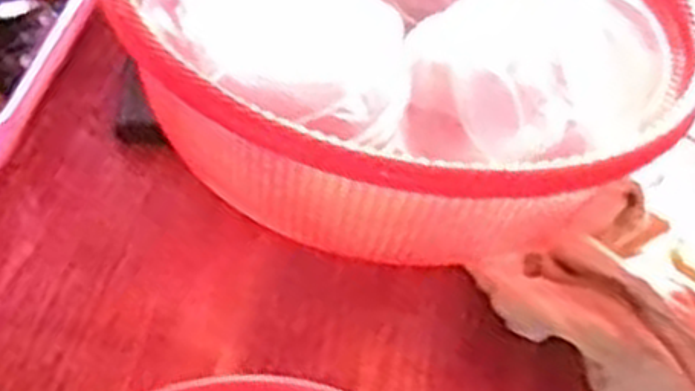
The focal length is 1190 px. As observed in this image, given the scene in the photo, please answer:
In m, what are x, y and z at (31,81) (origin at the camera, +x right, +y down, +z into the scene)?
(-0.178, -0.064, 0.657)

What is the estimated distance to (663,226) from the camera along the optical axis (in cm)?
70.2

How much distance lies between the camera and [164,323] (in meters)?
0.64

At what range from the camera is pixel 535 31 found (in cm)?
67.1

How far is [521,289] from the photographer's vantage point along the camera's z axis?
0.64 m

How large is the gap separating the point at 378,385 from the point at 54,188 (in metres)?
0.23

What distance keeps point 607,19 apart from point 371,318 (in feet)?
0.70

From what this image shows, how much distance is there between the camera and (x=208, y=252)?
67.6 centimetres

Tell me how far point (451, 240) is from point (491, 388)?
8.5 cm

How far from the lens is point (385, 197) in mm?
660

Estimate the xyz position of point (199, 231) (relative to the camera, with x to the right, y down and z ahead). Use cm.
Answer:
(-8.6, 2.1, 68.8)

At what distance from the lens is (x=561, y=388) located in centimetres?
63.6

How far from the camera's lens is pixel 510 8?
2.202ft

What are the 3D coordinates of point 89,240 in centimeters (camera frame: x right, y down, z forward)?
(-14.8, 2.6, 67.5)

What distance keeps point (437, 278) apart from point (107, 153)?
0.22 meters

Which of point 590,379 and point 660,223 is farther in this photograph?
point 660,223

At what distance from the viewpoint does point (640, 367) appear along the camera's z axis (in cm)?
62.2

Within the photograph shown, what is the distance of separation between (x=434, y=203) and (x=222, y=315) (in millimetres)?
132

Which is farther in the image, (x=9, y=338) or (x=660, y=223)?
(x=660, y=223)

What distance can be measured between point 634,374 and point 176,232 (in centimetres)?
26.1
